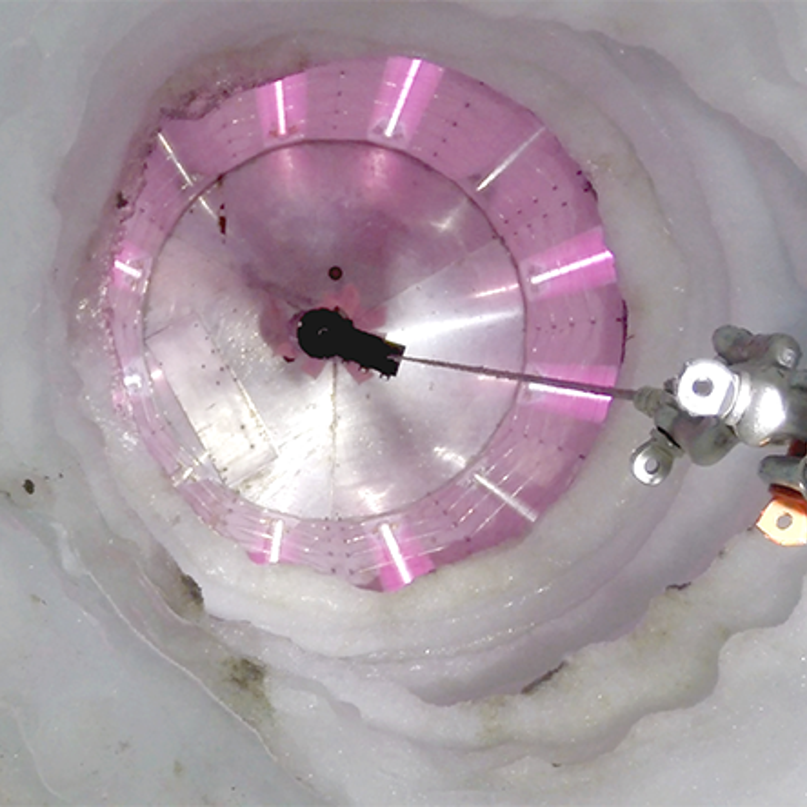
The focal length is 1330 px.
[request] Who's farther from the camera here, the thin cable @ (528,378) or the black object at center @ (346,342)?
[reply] black object at center
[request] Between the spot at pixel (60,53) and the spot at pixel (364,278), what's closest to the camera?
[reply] spot at pixel (60,53)
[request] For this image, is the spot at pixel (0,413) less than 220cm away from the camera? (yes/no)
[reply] Yes.
